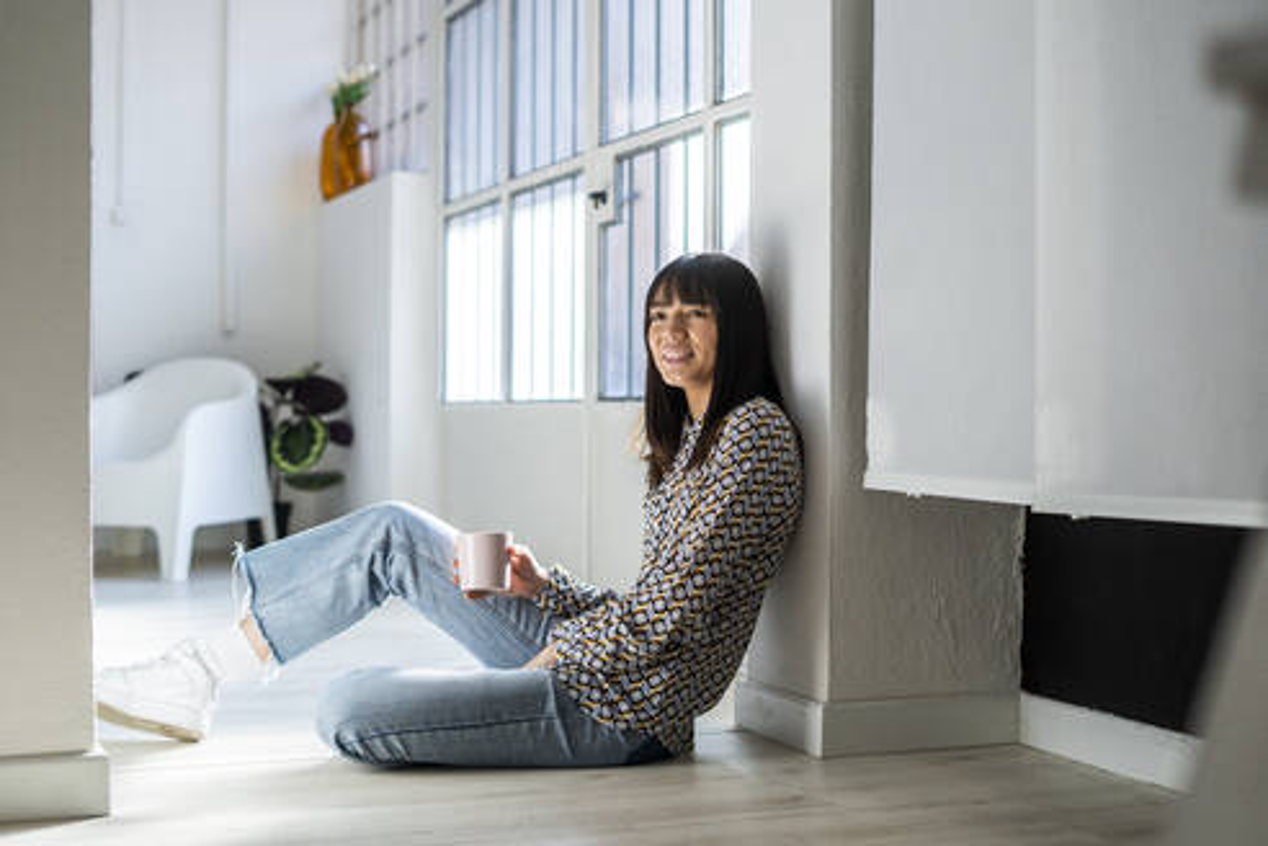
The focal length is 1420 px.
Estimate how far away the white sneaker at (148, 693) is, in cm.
227.3
